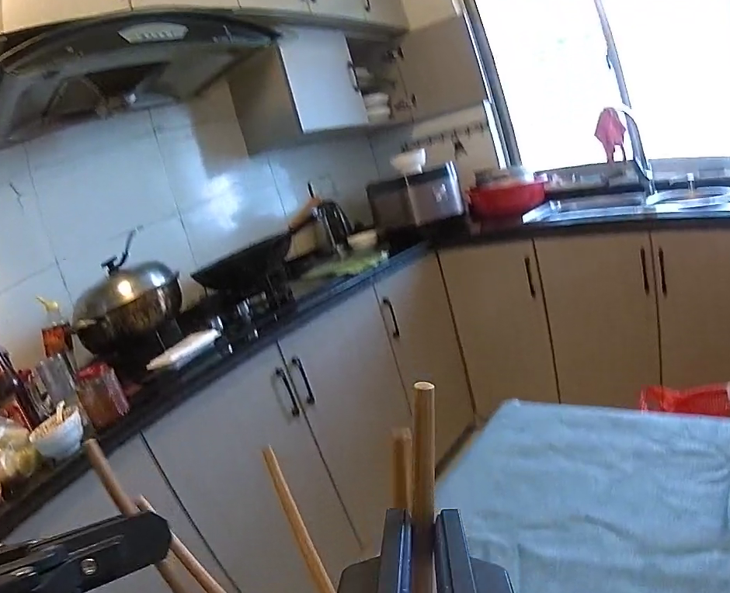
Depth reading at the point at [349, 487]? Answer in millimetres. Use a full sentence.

The point at [349, 487] appears at a camera distance of 1244 millimetres.

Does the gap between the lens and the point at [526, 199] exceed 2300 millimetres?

nope

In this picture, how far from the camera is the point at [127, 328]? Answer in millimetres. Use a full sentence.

The estimated depth of the point at [127, 328] from the camera is 1003 millimetres.

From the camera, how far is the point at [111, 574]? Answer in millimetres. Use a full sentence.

Looking through the camera, the point at [111, 574] is about 120 millimetres away.

